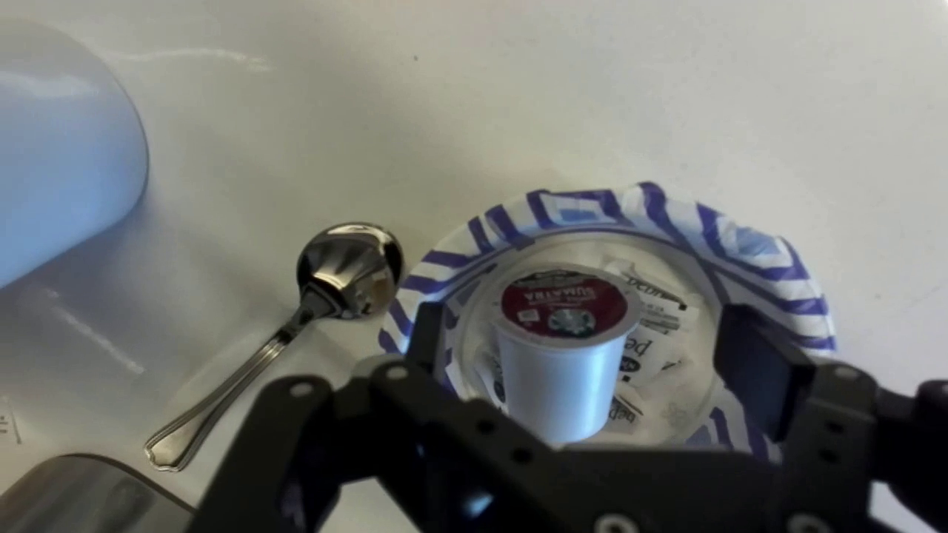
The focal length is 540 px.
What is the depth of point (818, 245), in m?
0.192
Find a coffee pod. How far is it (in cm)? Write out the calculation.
Pixel: (561, 377)
Edges: (495, 331), (618, 371)
Apparent size = sqrt((618 - 495)**2 + (371 - 331)**2) = 129 px
True size ~ 4.2 cm
Distance from the camera = focal length * true size / apparent size = 540 * 4.2 / 129 = 17.6 cm
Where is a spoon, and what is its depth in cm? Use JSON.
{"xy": [348, 275], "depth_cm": 19.2}
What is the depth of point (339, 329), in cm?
21.9
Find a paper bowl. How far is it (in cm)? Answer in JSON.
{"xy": [771, 259], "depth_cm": 15.3}
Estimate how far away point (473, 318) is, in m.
0.204
